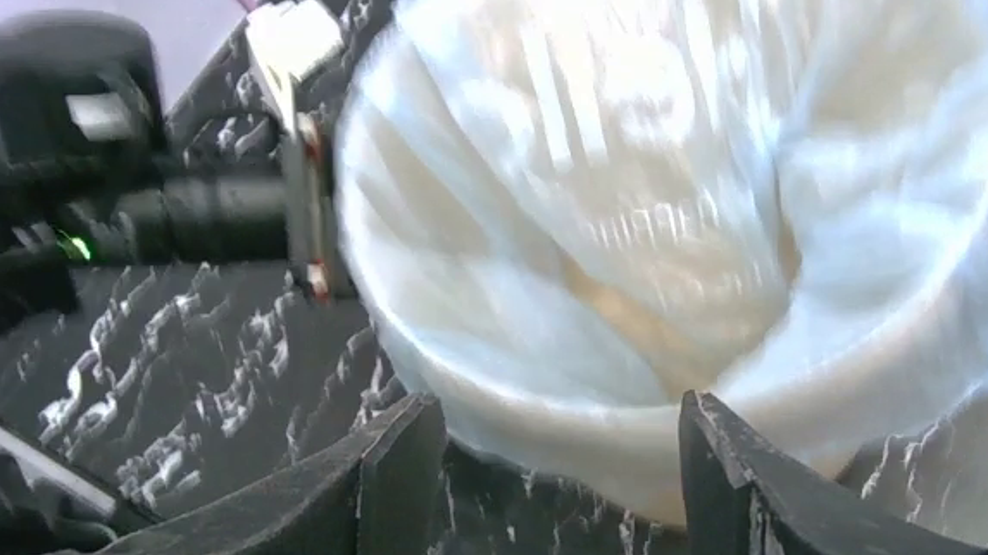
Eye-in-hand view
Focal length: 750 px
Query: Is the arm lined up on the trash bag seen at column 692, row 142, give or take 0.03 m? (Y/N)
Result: N.
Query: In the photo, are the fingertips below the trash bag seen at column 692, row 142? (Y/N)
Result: Y.
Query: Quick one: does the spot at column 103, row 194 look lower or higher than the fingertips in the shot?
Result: Higher.
